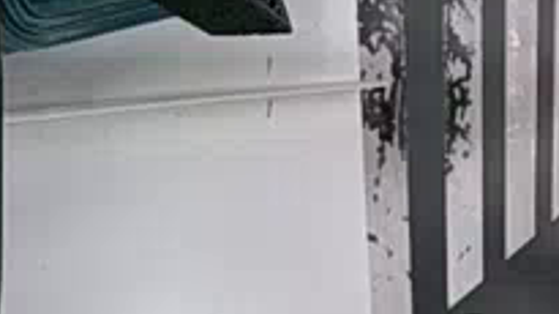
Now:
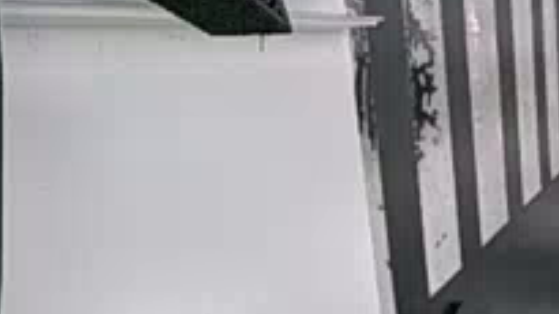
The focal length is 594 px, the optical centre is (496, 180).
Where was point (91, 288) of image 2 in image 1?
out of view
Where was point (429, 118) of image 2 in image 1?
[461, 132]
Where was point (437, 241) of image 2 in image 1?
[461, 253]
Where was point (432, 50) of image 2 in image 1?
[469, 64]
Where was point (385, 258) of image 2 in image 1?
[406, 268]
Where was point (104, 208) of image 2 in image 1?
[99, 280]
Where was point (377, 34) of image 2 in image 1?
[415, 47]
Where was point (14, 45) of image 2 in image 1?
[24, 137]
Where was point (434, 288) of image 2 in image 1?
[454, 299]
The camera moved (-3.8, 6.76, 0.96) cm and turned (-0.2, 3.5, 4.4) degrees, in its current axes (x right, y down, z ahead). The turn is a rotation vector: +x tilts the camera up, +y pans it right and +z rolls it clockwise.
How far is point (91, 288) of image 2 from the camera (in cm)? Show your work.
In image 1: out of view, so can't triangulate
Depth ≈ 35.0 cm
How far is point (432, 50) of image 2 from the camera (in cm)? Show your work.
In image 1: (469, 64)
Lens distortion: small
Corrected for the turn = (469, 64) rotated by (0.2, -3.5, -4.4) degrees = (424, 65)
Parallax in y = 65 − 50 = 15 px
Pixels from centre = 65 − 180 = -115 px
Depth = (focal length × move down − pixels from centre × move ahead) ÷ parallax = (594 × 6.76 − (-115) × 0.96) ÷ 15 = (4015.44 − (-110.4)) ÷ 15 = 4125.84 ÷ 15 = 275.1 cm
